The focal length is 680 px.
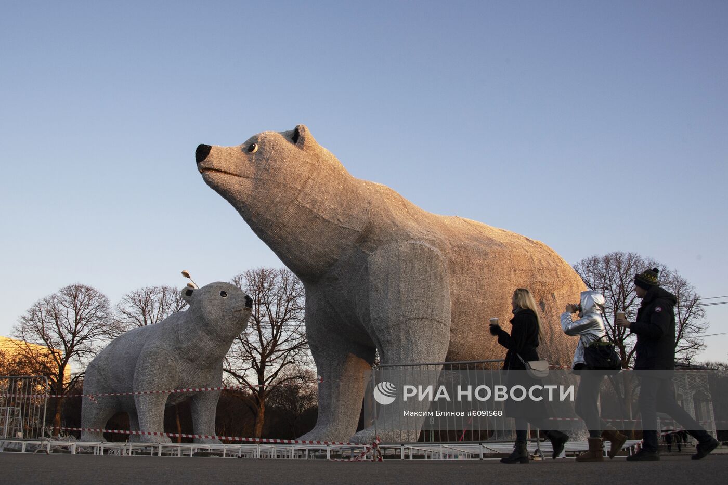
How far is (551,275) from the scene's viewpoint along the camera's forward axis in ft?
30.6

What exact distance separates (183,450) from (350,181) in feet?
18.1

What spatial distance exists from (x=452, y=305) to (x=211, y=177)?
327 centimetres

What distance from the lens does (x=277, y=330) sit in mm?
25656

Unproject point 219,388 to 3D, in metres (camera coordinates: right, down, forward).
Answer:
(-2.36, 2.38, 11.16)

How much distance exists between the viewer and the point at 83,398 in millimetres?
12414

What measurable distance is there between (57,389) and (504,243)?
2201 centimetres

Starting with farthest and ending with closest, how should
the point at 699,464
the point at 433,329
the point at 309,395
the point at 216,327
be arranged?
the point at 309,395
the point at 216,327
the point at 433,329
the point at 699,464

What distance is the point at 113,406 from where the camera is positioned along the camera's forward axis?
12398 millimetres

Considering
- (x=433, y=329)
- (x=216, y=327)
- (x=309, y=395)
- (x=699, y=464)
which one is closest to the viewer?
(x=699, y=464)

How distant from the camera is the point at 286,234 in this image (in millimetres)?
7836

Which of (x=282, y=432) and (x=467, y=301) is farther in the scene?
(x=282, y=432)

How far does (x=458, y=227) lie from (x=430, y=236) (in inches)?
40.7

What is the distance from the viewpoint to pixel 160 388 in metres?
11.0

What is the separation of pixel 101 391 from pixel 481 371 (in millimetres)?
7328

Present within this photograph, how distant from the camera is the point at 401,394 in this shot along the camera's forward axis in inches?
293

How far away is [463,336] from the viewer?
8.69 metres

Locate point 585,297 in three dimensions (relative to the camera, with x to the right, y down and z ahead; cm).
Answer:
(187, 46, 577)

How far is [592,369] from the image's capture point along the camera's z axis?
17.9 feet

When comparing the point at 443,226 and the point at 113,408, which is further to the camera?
the point at 113,408

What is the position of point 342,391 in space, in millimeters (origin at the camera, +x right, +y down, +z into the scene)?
(-278, 1970, 9008)

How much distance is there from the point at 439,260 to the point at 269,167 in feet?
7.40

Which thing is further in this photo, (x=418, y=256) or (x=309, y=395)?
(x=309, y=395)
